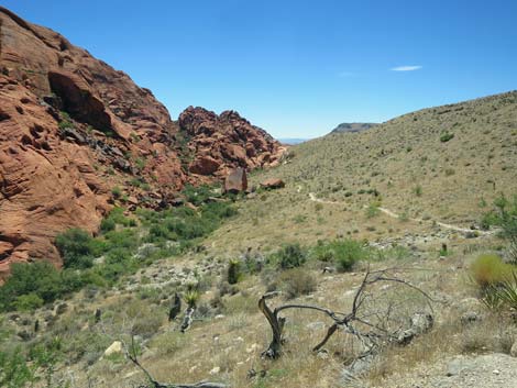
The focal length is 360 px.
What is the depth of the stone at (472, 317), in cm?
486.9
